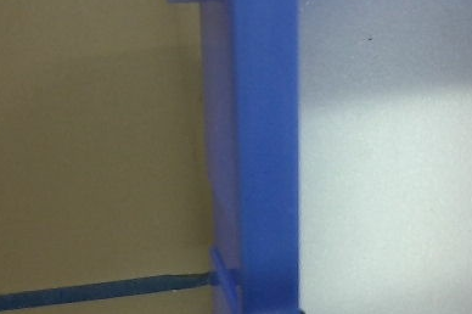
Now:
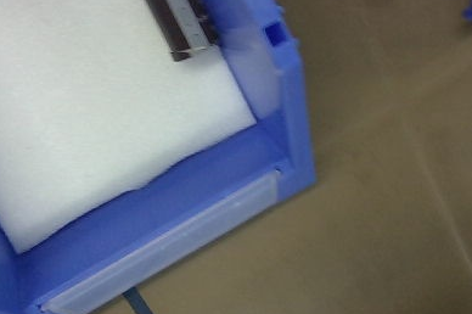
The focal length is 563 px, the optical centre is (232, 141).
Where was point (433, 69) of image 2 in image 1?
out of view
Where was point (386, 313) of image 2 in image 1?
out of view
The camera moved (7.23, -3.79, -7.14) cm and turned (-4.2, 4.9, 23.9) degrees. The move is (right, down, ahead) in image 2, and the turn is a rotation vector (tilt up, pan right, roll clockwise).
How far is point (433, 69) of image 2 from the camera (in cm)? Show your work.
Match in image 1: out of view, so can't triangulate
Depth by eye ≈ 41.0 cm
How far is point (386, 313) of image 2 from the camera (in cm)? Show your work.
Match in image 1: out of view, so can't triangulate
Depth by eye ≈ 44.2 cm
